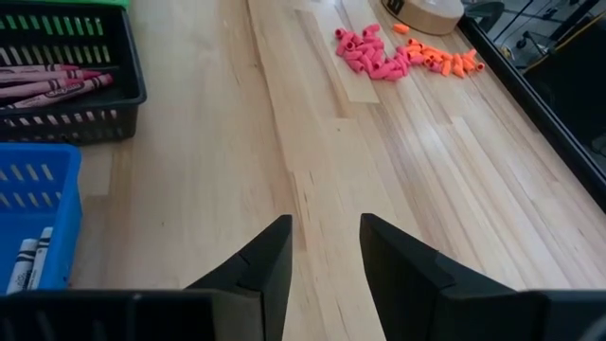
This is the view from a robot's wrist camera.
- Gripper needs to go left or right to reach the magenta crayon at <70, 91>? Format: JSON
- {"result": "left"}
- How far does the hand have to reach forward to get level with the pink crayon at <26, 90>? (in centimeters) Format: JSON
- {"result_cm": 14.5}
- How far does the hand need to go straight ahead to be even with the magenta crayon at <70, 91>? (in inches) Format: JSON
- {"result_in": 6.1}
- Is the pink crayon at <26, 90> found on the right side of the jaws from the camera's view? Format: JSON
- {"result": false}
